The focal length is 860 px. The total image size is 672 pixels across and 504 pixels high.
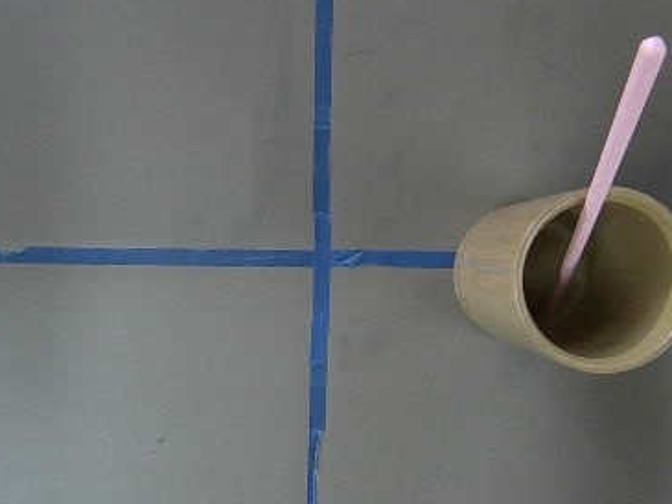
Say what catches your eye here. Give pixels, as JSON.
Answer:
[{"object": "holder", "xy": [579, 280]}]

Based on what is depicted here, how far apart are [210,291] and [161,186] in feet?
0.223

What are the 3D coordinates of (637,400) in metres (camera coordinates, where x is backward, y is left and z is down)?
(-0.517, -0.179, 0.088)

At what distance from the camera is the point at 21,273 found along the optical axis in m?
0.495

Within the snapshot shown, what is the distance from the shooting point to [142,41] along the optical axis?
498 millimetres

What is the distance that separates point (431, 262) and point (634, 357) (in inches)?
5.84

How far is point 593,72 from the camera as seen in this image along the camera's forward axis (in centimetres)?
51.4

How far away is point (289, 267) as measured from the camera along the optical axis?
50.4cm

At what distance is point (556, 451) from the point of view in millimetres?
514

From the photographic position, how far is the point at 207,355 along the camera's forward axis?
501 mm

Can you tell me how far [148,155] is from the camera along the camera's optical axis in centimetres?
49.8

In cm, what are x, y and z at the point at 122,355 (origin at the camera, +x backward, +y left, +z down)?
(-49.8, 12.6, 6.2)

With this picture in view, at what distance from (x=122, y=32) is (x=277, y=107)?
0.326 ft

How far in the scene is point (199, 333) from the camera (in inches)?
19.71

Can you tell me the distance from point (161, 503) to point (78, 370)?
9.4 centimetres
